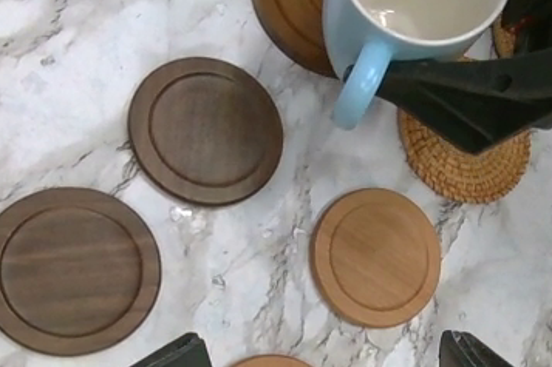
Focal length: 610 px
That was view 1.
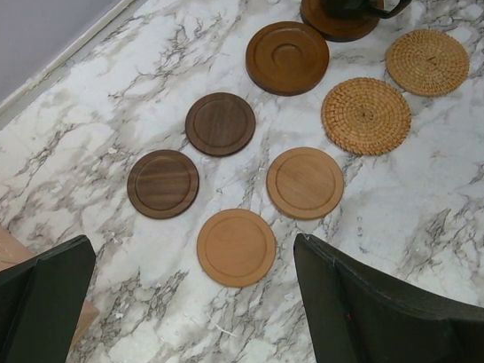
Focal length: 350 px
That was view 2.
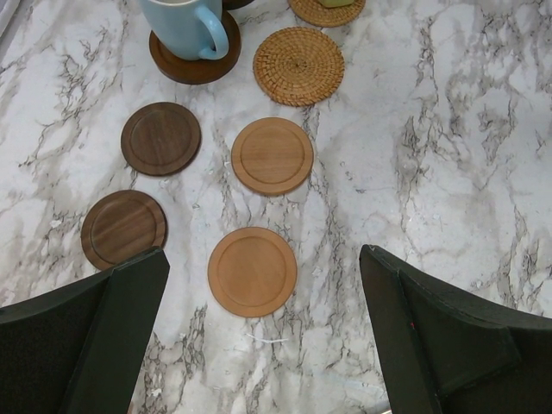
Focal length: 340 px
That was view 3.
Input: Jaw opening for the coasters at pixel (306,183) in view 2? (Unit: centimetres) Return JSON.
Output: {"value_cm": 9.1}
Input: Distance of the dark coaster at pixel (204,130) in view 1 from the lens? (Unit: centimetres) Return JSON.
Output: {"value_cm": 35.3}
